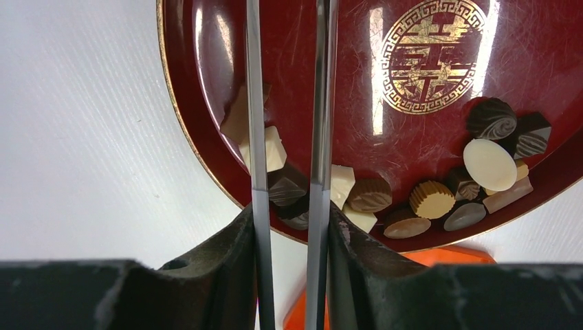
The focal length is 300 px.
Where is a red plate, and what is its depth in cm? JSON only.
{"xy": [494, 48], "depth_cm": 17.8}
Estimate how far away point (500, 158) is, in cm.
20.2
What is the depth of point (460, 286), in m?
0.03
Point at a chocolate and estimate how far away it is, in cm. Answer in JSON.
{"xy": [491, 124], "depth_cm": 19.1}
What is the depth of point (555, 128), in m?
0.22
